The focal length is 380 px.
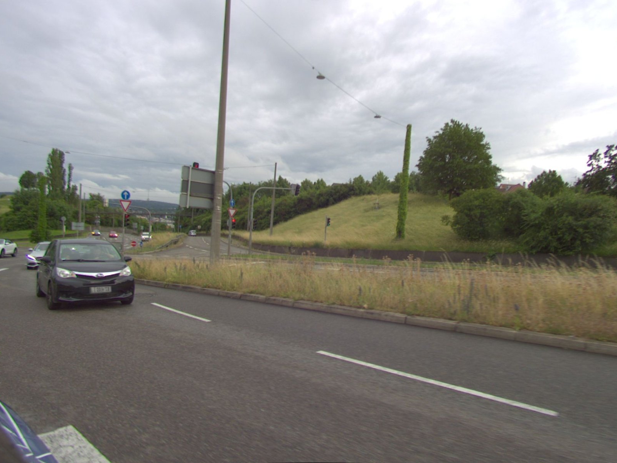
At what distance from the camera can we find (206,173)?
1566 cm

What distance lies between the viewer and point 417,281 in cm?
1030

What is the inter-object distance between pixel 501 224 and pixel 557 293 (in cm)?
2260

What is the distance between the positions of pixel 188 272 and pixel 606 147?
201 ft

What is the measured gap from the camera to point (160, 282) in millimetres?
13959

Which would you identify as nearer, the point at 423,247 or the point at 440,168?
the point at 423,247

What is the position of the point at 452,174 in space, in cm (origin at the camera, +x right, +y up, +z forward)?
(1650, 626, 4355)

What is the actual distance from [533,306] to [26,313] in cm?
1033

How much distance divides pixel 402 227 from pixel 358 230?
28.1 ft

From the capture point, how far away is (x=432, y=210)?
42.9 meters

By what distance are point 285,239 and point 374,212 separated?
39.5 feet

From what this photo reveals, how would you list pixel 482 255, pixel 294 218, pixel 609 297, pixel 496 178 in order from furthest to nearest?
pixel 294 218 > pixel 496 178 > pixel 482 255 > pixel 609 297

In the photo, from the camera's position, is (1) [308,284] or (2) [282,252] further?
(2) [282,252]

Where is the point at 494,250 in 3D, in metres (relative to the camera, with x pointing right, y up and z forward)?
(13.37, -1.33, 27.41)

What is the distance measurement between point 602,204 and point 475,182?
19821 millimetres

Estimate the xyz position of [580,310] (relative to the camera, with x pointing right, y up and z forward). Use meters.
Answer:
(4.77, -1.34, 6.63)

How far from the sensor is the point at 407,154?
112 ft

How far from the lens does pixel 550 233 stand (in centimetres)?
2462

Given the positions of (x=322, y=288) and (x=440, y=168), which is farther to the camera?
(x=440, y=168)

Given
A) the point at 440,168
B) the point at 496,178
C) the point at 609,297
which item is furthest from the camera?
the point at 496,178

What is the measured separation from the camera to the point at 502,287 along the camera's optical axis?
8.69 metres

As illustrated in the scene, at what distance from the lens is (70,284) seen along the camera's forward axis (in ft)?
29.7

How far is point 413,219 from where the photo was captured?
40945 millimetres
